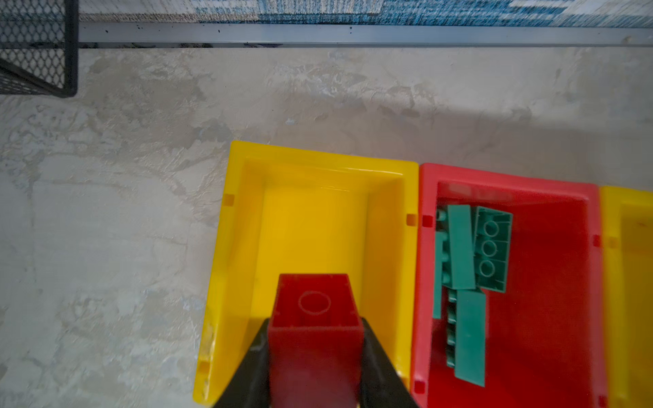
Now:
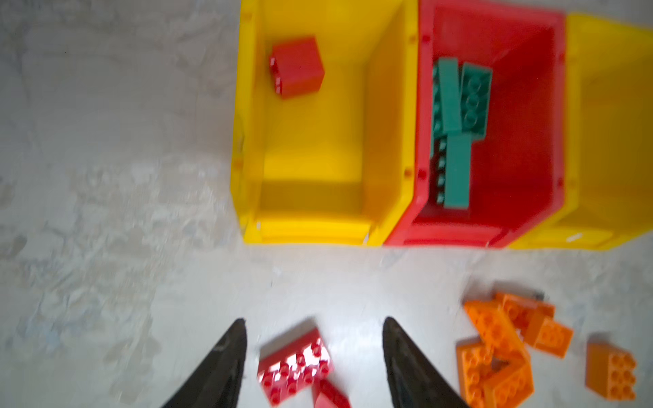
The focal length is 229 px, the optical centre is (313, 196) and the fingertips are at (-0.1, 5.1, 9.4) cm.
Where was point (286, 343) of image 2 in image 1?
out of view
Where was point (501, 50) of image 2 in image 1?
[523, 201]
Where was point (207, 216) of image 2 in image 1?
[188, 354]
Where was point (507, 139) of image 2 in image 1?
[531, 305]
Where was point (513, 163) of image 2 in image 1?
[539, 340]
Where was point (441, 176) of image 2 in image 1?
[450, 337]
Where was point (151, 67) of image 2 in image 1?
[149, 195]
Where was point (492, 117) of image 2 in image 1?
[513, 268]
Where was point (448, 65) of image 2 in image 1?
[458, 210]
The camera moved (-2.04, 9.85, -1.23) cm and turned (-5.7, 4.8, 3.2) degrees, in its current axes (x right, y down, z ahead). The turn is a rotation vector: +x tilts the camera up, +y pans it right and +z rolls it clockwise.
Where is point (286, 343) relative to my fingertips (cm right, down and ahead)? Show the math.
Same point in image 1: out of view, so can't triangulate
Estimated depth ≈ 22.4 cm
Right of the camera ≈ -2.7 cm
Down from the camera ≈ 13.4 cm
From the fingertips = (right, down, depth) - fingertips = (-2.7, 13.4, 22.4) - (-0.1, 5.1, 9.4) = (-2.6, 8.3, 13.0) cm
Between the fingers? no
